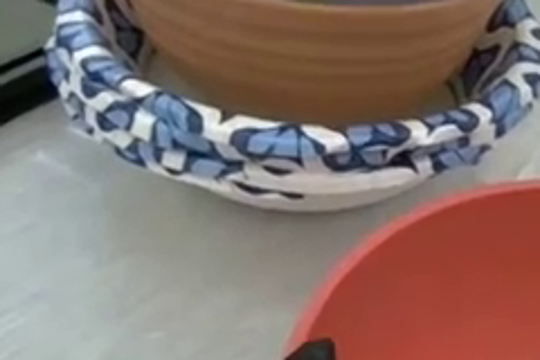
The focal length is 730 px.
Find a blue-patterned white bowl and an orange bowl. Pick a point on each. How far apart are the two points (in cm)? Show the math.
Blue-patterned white bowl: at (284, 165), depth ≈ 22.9 cm
Orange bowl: at (293, 61), depth ≈ 23.6 cm
Gap across the image ≈ 3.4 cm
Depth gap = 23.6 - 22.9 = 0.7 cm
Distance = √(gap across the image² + depth gap²) = √(3.4² + 0.7²) = 3.5 cm
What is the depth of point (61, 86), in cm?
24.7
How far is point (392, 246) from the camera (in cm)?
17.4
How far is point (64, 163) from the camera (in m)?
0.309
